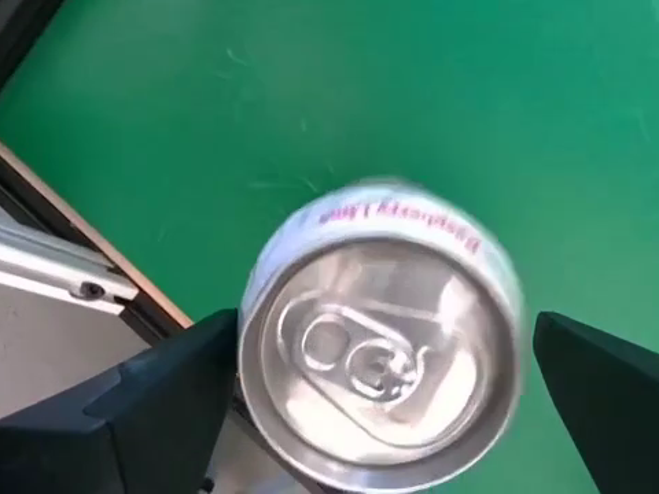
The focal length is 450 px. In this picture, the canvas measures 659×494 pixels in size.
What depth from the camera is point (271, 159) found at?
0.835 feet

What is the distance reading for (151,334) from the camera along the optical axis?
0.969ft

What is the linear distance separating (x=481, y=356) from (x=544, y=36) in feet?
0.61

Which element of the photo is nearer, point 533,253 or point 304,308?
point 304,308

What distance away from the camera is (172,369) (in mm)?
74

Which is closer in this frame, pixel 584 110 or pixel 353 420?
pixel 353 420

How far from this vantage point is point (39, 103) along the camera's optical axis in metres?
0.28

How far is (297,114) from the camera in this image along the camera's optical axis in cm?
24.8

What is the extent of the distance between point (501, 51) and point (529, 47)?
0.042ft

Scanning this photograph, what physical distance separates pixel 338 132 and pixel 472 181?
0.08 metres

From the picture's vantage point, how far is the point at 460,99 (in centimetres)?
22.3

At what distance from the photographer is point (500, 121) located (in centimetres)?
22.3

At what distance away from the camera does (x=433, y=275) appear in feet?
0.29

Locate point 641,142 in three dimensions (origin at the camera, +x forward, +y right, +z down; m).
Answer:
(0.209, 0.152, -0.051)

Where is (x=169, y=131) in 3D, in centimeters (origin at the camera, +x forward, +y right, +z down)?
(27.0, -9.5, -6.9)

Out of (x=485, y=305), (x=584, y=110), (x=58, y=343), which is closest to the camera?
(x=485, y=305)

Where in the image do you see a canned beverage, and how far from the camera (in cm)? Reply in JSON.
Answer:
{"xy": [379, 351], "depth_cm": 9.1}

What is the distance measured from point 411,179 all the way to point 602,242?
0.10 m
